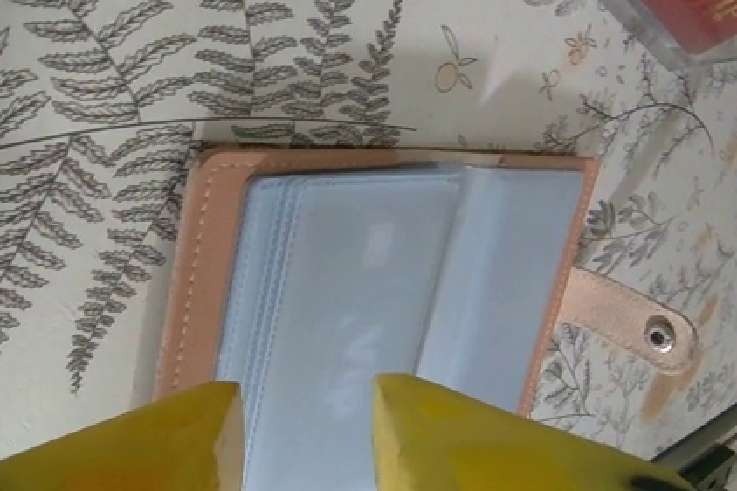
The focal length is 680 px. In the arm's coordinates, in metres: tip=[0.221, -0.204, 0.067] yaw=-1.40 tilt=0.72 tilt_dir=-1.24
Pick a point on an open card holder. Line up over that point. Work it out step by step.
Open card holder: at (378, 301)
Where the gripper would land: (128, 272)
Offset right in the picture ~ 0.058 m
Offset up in the picture ~ -0.024 m
Picture right, in the arm's axes = (cos(yaw), sin(yaw)) = (cos(-1.40), sin(-1.40)) = (0.170, -0.985)
Picture up, in the arm's axes = (-sin(yaw), cos(yaw)) = (0.985, 0.170)
Move = offset right * picture right + offset up * picture up = 0.058 * (0.170, -0.985) + (-0.024) * (0.985, 0.170) = (-0.014, -0.061) m
New position = tip + move = (0.221, -0.204) + (-0.014, -0.061) = (0.207, -0.265) m
Length of the move = sqrt((-0.014)**2 + (-0.061)**2) = 0.063 m
Lined up already (within 0.02 m)? 0.063 >= 0.02, so no
